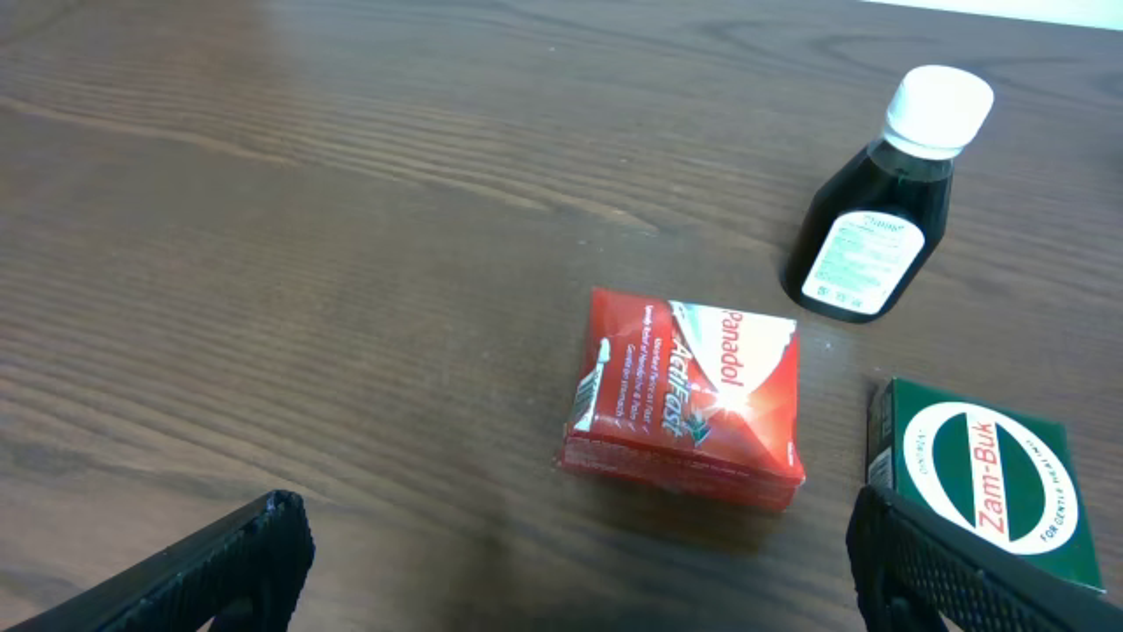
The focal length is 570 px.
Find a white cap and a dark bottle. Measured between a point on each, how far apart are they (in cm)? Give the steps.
White cap: pixel (941, 104), depth ≈ 19.6 cm
Dark bottle: pixel (871, 234), depth ≈ 23.2 cm
Gap in the image plane ≈ 4.1 cm
Depth gap = 23.2 - 19.6 = 3.6 cm
Distance = √(gap in the image plane² + depth gap²) = √(4.1² + 3.6²) = 5.5 cm
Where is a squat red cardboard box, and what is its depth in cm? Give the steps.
Location: (679, 423)
Edge pixels: (579, 374), (796, 417)
Apparent size = √((796 - 579)² + (417 - 374)²) = 221 px
Actual size ≈ 8.0 cm
Distance = focal length · actual size / apparent size = 570 · 8.0 / 221 = 20.6 cm
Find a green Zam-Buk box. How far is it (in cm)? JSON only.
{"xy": [969, 457], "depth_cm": 20.0}
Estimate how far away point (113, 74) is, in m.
0.404
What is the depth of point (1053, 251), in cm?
30.4
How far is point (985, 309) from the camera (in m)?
0.278
